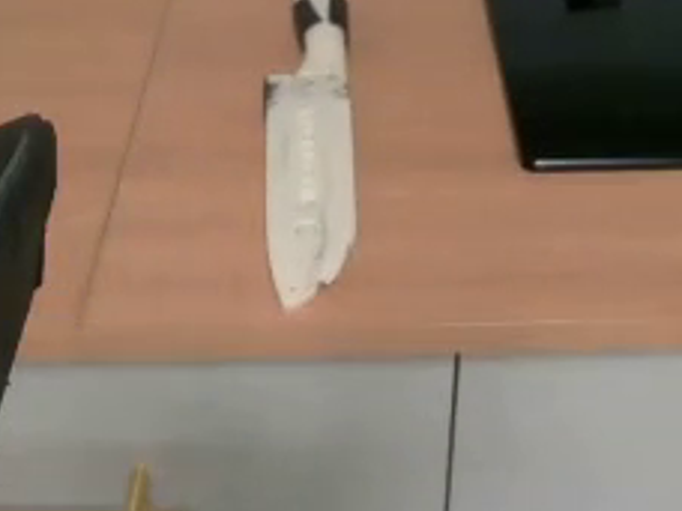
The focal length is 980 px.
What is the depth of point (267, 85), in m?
0.508
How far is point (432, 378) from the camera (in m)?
0.475
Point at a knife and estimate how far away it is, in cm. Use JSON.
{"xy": [306, 100], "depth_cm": 48.9}
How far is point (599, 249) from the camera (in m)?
0.429
